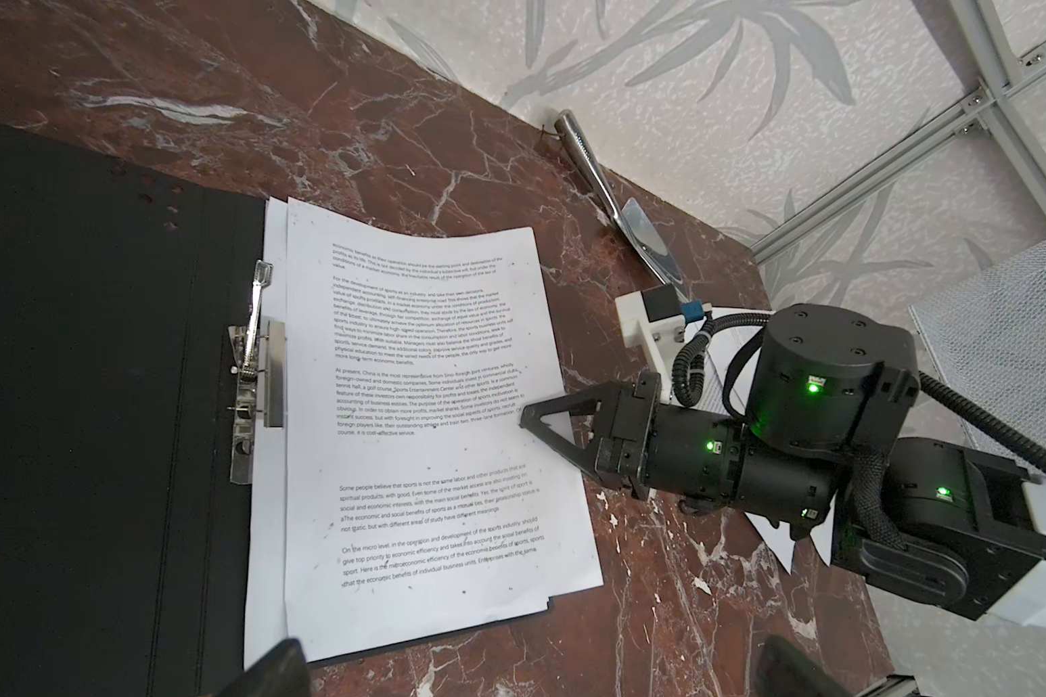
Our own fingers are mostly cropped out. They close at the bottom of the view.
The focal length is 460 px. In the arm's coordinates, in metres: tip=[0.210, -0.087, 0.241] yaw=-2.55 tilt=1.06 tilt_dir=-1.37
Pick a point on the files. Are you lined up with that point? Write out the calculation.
Files: pixel (427, 421)
Going straight down, the gripper lands at: (301, 661)
Gap right in the picture ≈ 0.059 m
Gap up in the picture ≈ 0.157 m
Picture right, in the arm's axes = (cos(yaw), sin(yaw)) = (cos(-2.55), sin(-2.55)) = (-0.830, -0.558)
Picture up, in the arm's axes = (-sin(yaw), cos(yaw)) = (0.558, -0.830)
Move = gap right × picture right + gap up × picture up = 0.059 × (-0.830, -0.558) + 0.157 × (0.558, -0.830) = (0.039, -0.163) m
Target = tip + move = (0.210, -0.087) + (0.039, -0.163) = (0.249, -0.250) m
Distance to move = √(0.039² + (-0.163)²) = 0.168 m
Lined up (within 0.02 m)? 0.168 ≥ 0.02, so no
